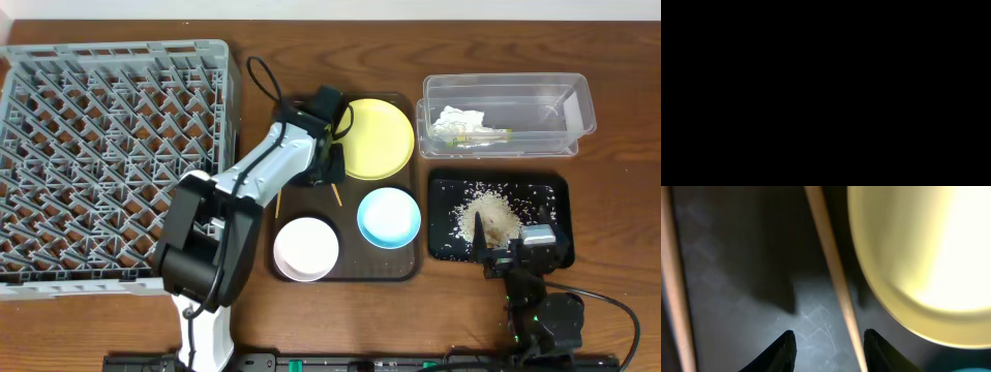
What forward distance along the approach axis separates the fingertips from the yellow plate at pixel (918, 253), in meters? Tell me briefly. 0.023 metres forward.
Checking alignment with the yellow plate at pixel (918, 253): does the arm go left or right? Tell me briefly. Confirmed: right.
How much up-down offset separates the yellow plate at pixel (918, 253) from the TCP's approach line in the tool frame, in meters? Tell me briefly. Nudge it 0.043 metres up.
